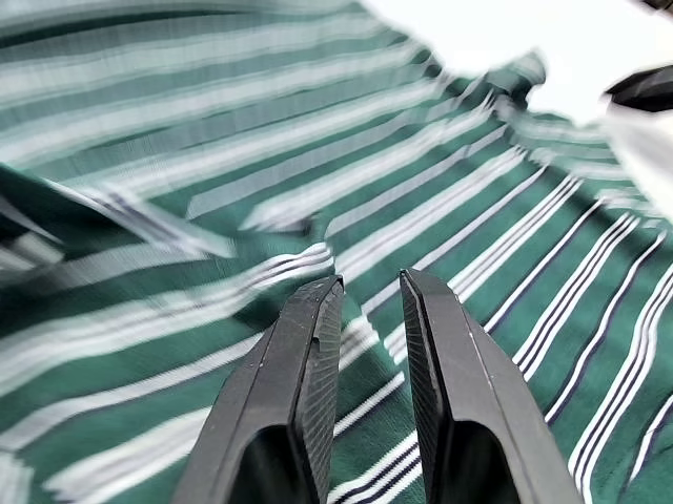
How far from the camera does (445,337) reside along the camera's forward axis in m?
0.064

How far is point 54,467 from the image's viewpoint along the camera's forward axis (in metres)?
0.104

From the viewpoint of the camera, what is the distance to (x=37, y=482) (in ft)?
0.334

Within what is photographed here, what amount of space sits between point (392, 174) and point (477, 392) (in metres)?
0.182

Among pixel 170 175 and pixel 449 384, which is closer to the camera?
pixel 449 384

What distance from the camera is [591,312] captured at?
17.9cm

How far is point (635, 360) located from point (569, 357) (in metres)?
0.037

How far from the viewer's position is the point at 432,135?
25.0 cm

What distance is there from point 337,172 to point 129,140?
0.399ft

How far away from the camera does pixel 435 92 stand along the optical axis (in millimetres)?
283

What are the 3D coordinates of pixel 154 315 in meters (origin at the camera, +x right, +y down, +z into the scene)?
(-0.076, 0.018, 0.126)

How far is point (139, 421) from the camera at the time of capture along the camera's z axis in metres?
0.109

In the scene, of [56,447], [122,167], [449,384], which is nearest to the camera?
[449,384]

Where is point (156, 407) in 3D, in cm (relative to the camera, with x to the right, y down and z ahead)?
(-6.6, 4.8, 11.1)

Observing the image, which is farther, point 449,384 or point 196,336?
point 196,336

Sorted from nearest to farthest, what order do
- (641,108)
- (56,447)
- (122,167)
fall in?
(56,447), (122,167), (641,108)

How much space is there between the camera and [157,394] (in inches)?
4.45

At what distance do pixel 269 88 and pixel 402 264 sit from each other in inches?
6.67

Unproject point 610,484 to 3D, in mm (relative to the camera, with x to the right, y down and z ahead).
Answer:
(109, 89, 129)

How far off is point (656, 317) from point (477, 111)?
201 millimetres

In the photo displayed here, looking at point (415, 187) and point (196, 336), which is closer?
point (196, 336)

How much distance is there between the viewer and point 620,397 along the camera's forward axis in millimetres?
151
